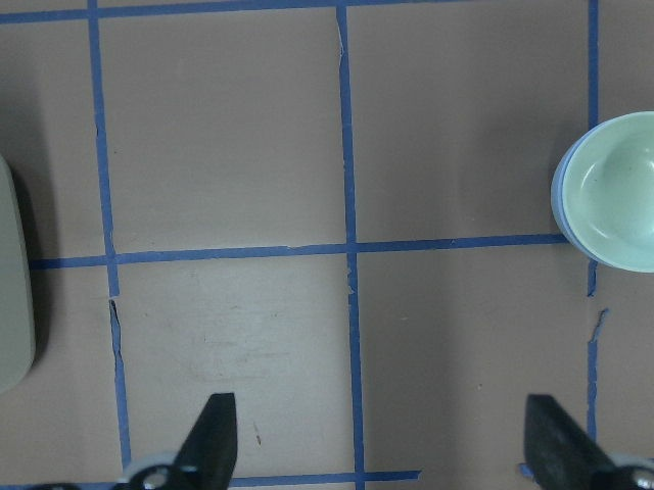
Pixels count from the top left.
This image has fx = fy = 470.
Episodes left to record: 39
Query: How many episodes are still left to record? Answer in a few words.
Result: 39 episodes left
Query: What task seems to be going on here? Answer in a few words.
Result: Unclear, perhaps picking up or placing objects
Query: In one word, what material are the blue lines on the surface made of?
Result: Tape
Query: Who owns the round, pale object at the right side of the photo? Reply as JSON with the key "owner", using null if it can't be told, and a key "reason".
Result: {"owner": null, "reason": "The photo doesn't show who owns it."}
Query: Looking at this photo, what's the depth of the green bowl located at (x=617, y=189)? Measure in centimetres. Digits only.
Result: 45.6
